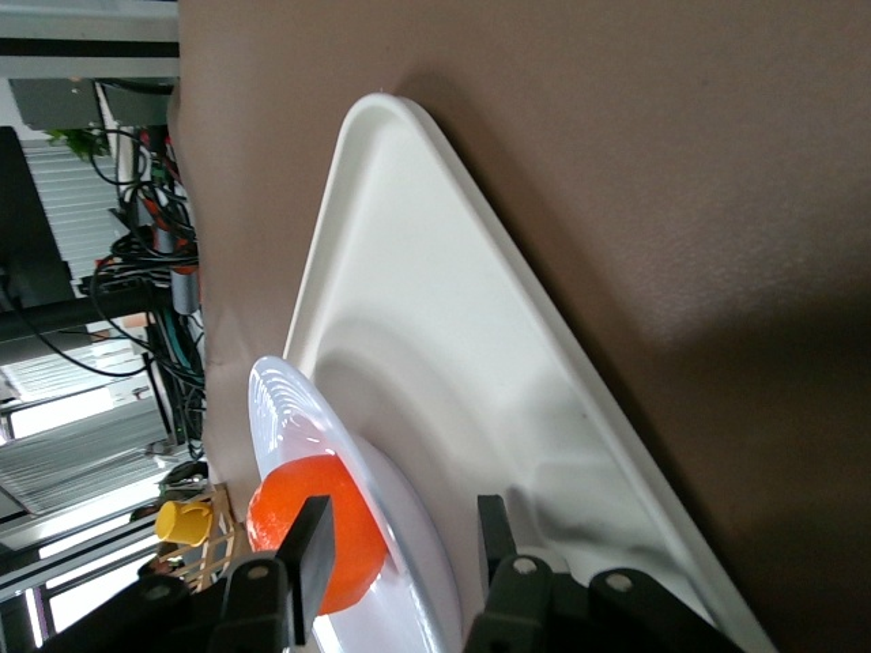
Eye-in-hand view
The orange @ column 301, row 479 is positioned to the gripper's left.
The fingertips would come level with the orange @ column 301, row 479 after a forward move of 5.0 centimetres.
